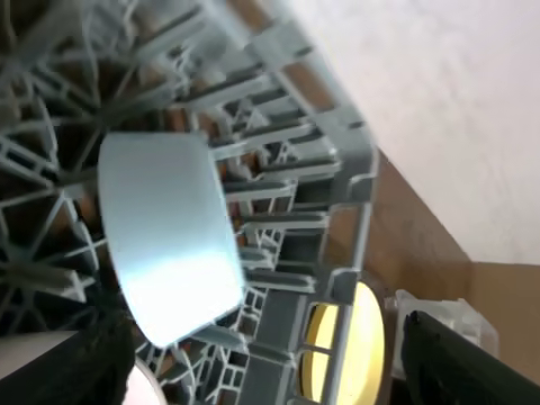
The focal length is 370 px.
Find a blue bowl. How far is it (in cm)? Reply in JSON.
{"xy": [167, 248], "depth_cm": 15.9}
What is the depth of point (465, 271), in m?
1.002
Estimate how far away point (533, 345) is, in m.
0.911
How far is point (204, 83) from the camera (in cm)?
31.5
